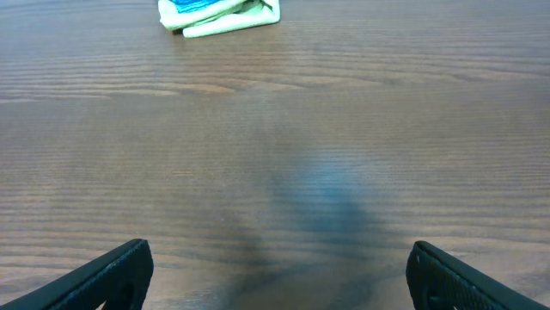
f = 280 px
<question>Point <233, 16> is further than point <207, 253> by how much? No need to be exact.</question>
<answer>about 16 cm</answer>
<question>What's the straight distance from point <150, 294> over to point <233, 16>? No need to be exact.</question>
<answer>about 33 cm</answer>
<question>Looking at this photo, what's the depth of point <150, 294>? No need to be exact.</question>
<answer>about 19 cm</answer>
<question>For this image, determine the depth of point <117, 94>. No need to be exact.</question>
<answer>about 31 cm</answer>
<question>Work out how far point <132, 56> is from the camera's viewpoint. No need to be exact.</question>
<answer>about 35 cm</answer>
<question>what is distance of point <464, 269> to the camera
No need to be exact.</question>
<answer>about 7 cm</answer>
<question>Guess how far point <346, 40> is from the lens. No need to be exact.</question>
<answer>about 35 cm</answer>
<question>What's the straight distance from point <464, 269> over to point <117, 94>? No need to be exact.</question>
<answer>about 34 cm</answer>
